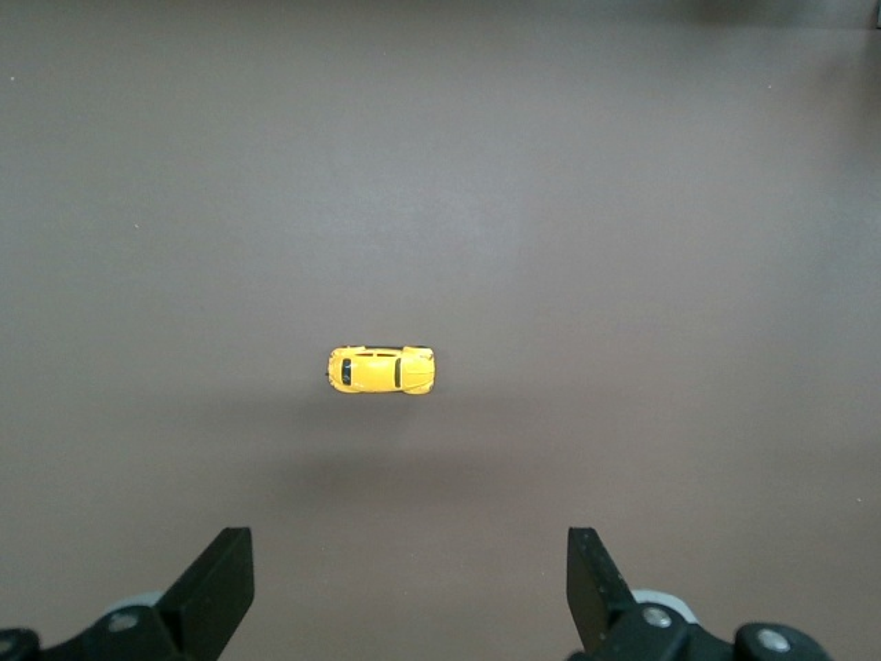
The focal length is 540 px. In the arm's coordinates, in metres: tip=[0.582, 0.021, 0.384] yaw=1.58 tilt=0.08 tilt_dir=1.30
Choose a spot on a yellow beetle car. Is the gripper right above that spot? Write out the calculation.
Yellow beetle car: pixel (355, 368)
Going straight down, the gripper lands at: (404, 358)
Gap right in the picture ≈ -0.047 m
Gap up in the picture ≈ -0.008 m
Picture right, in the arm's axes = (cos(yaw), sin(yaw)) = (cos(1.58), sin(1.58)) = (-0.009, 1.000)
Picture up, in the arm's axes = (-sin(yaw), cos(yaw)) = (-1.000, -0.009)
Move = gap right × picture right + gap up × picture up = -0.047 × (-0.009, 1.000) + (-0.008) × (-1.000, -0.009) = (0.008, -0.047) m
Goal = tip + move = (0.582, 0.021) + (0.008, -0.047) = (0.590, -0.026) m
Length of the move = √(0.008² + (-0.047)²) = 0.048 m
Lined up (within 0.02 m)? 0.048 ≥ 0.02, so no
